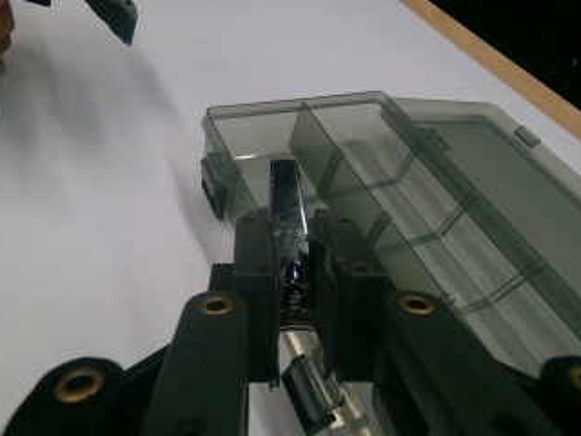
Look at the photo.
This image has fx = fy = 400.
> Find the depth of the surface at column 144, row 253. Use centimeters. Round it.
20 cm
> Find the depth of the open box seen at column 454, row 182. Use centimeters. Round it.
24 cm
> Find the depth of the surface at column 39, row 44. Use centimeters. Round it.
29 cm
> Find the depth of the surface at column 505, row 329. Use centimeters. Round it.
22 cm
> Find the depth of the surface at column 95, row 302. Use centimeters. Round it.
18 cm
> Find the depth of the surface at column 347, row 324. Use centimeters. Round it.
8 cm
